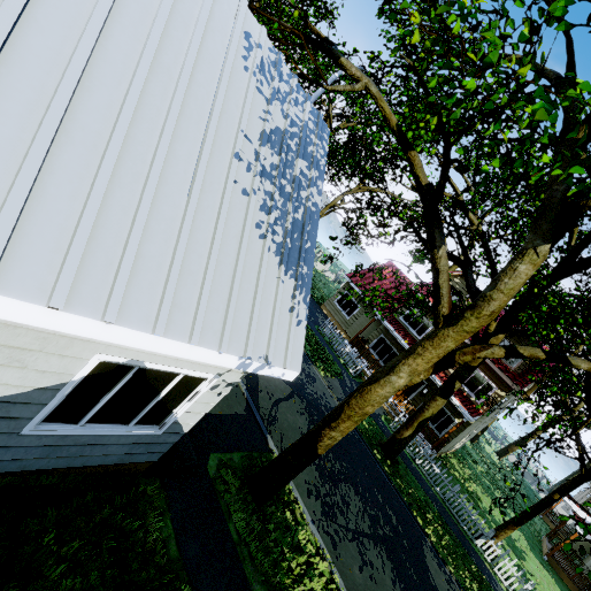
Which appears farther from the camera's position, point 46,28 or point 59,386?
point 59,386

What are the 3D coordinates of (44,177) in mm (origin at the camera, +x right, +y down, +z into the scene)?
(-1942, -922, 2849)

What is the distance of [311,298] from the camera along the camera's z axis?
29.3 m

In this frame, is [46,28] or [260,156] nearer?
[46,28]

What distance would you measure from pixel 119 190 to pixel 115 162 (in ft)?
0.83

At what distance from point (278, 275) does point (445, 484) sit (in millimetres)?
19513

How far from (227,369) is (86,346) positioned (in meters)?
2.16

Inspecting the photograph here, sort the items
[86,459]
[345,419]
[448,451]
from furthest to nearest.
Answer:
[448,451] > [345,419] > [86,459]

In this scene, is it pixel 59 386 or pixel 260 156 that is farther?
pixel 260 156

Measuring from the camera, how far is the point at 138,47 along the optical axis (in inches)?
139

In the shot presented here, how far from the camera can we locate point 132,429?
556cm

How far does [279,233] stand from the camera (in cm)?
559

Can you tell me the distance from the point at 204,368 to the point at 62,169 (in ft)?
10.6

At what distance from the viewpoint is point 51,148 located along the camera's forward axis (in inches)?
114

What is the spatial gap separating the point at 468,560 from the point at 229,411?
40.7ft

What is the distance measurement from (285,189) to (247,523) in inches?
259

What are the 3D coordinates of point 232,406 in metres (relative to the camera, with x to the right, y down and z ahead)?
(-1.70, 2.99, 10.41)

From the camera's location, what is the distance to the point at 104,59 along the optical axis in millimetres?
3245

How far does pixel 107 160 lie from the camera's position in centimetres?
322

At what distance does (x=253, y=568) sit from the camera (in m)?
7.09

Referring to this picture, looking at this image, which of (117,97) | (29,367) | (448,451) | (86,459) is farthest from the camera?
(448,451)

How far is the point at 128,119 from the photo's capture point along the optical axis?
3.39m

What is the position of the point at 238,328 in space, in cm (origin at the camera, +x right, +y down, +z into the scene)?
(-71, 40, 473)
